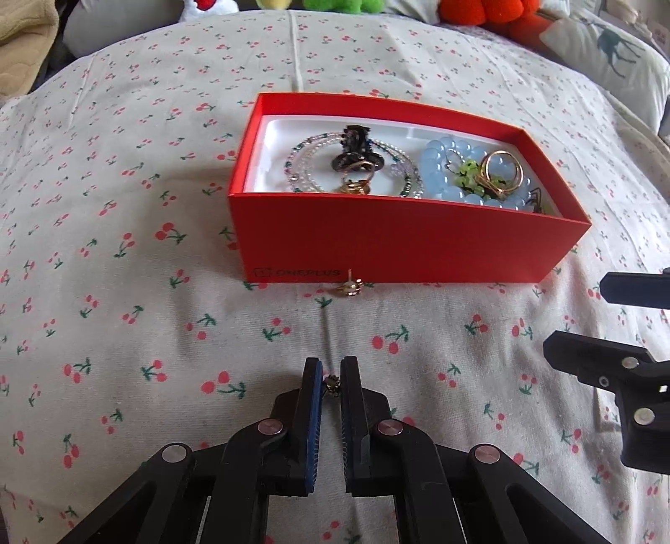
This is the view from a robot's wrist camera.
Q: Can you see whether point (130, 318) or point (274, 31) is farther from the camera?
A: point (274, 31)
Q: Determine the additional camera distance of point (162, 176) over point (217, 288). [cm] A rough figure will do.
A: 4 cm behind.
Q: Which lies at a shorter distance from the camera: point (570, 253) or point (501, 211)?
A: Closer: point (501, 211)
